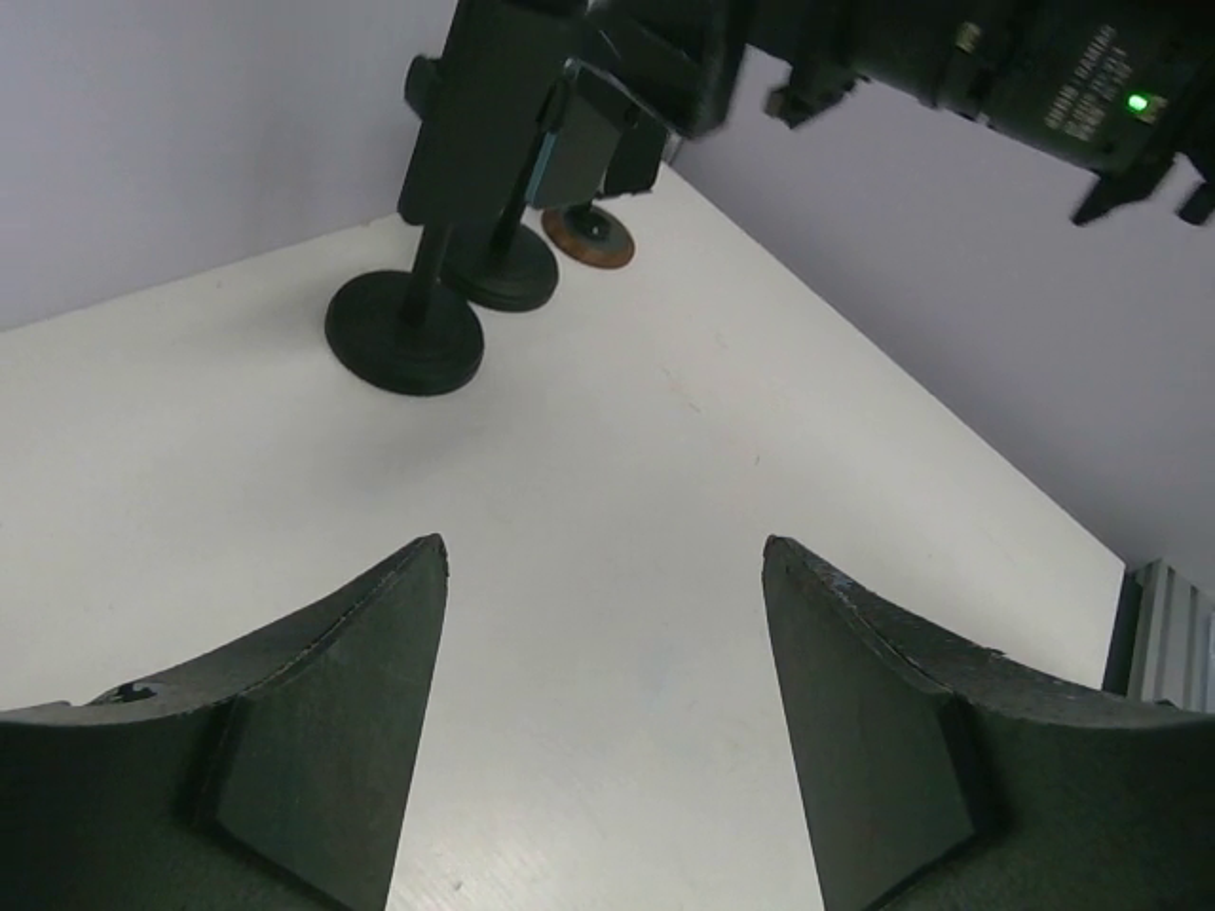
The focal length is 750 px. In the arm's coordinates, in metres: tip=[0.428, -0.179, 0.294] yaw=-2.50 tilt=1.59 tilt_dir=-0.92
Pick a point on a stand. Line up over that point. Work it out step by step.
Stand: at (403, 331)
Going straight down, the gripper lands at: (363, 860)
Offset right in the picture ≈ -0.047 m (measured in the arm's xy plane; from this camera angle, the point appears right of the landing spot)
Offset up in the picture ≈ 0.326 m
Picture right, in the arm's axes = (cos(yaw), sin(yaw)) = (cos(-2.50), sin(-2.50)) = (-0.801, -0.598)
Picture up, in the arm's axes = (-sin(yaw), cos(yaw)) = (0.598, -0.801)
Move = offset right * picture right + offset up * picture up = -0.047 * (-0.801, -0.598) + 0.326 * (0.598, -0.801) = (0.233, -0.233) m
New position = tip + move = (0.428, -0.179) + (0.233, -0.233) = (0.661, -0.412) m
Length of the move = sqrt(0.233^2 + (-0.233)^2) = 0.330 m
Lined up before the move (within 0.02 m)? 0.330 >= 0.02, so no
